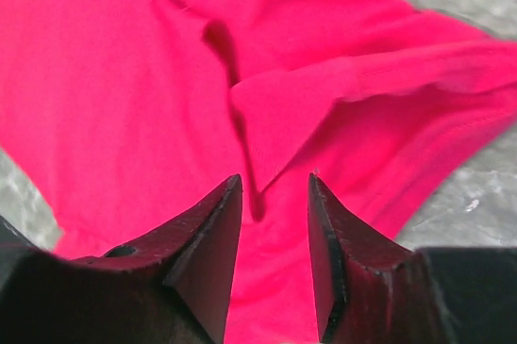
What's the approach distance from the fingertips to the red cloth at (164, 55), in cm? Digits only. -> 13.4
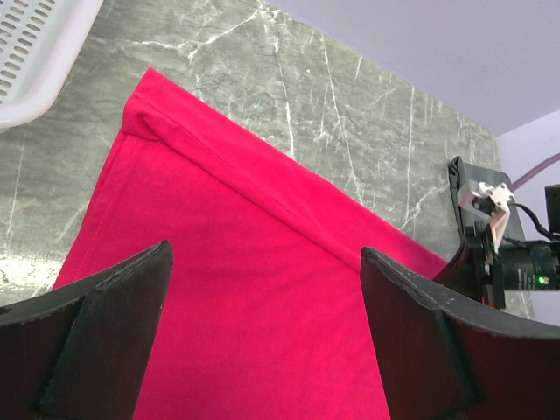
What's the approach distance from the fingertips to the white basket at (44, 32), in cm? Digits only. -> 24.7
